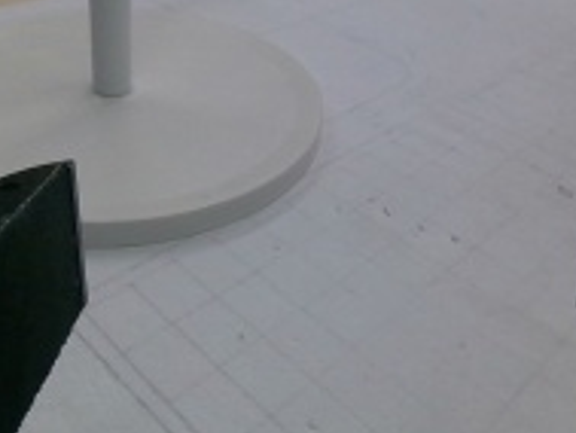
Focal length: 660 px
1. Which of point (452, 99) and point (233, 382) is at the front, depth-wise?
Point (233, 382)
2. how far away is point (269, 312) from the camera in this shot
[centimetres]
About 23.8 centimetres
3. Need depth of point (315, 126) from the camera. [centimetres]
About 32.2 centimetres
4. which of point (498, 300) and point (406, 205) does the camera see from farther away
Point (406, 205)
5. is the camera less than 20 centimetres away from point (528, 144)
No
6. How far are point (498, 300) and point (269, 312) from each other, in centimetres?
About 8.8 centimetres
7. How far is it from point (452, 99) over to point (528, 144), in centimetres?
About 5.4 centimetres
